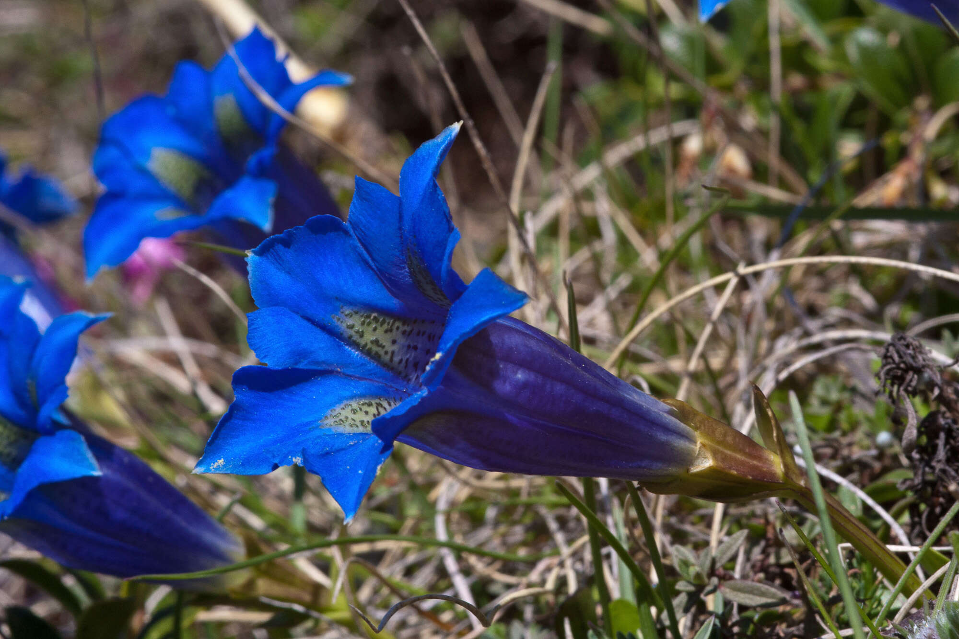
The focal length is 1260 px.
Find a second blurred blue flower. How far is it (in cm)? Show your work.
Pixel: (204, 159)
Opposite edges: (83, 236), (342, 73)
Size in the image = √((342 - 83)² + (236 - 73)²) = 306 px
Physical size ≈ 4.0 cm
Distance = focal length × physical size / size in the image = 1260 × 4.0 / 306 = 16.5 cm
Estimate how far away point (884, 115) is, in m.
0.18
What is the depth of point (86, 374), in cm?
21.9
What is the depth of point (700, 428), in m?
0.11
